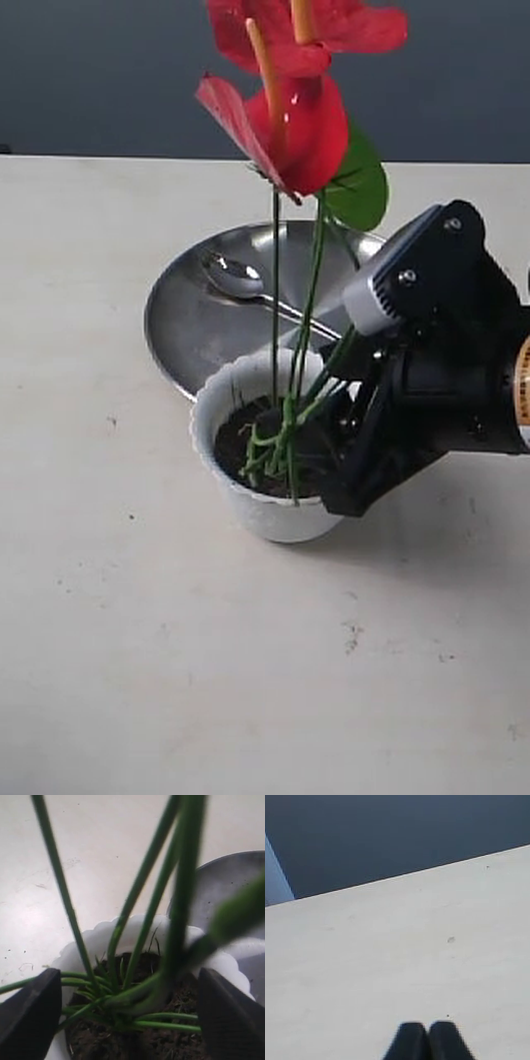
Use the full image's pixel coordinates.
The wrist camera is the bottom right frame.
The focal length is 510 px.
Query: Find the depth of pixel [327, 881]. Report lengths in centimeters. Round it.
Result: about 107 cm
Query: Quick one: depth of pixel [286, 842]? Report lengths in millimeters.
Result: about 1021 mm
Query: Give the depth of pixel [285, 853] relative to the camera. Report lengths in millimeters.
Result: about 1035 mm
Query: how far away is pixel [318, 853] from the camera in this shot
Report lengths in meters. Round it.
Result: about 1.03 m
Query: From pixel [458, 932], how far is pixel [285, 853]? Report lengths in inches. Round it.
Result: about 23 in
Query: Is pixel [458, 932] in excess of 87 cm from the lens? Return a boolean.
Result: false
